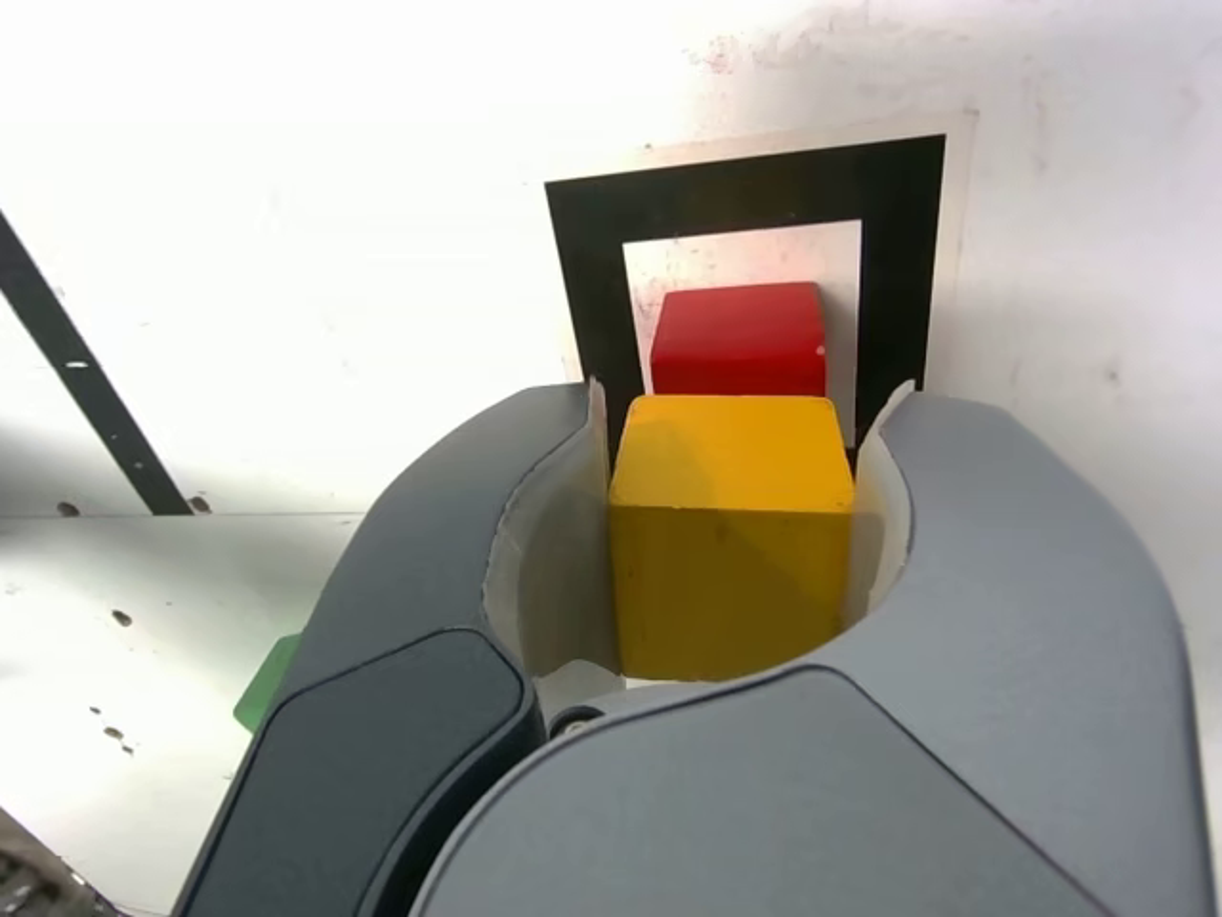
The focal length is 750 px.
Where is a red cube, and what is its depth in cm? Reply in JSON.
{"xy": [737, 337], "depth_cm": 17.6}
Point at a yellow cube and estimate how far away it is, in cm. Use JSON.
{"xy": [730, 535], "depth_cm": 11.6}
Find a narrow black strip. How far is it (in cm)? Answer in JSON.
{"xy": [77, 363], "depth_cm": 25.7}
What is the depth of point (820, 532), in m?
0.113
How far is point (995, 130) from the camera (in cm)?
17.0
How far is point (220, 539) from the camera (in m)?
0.301
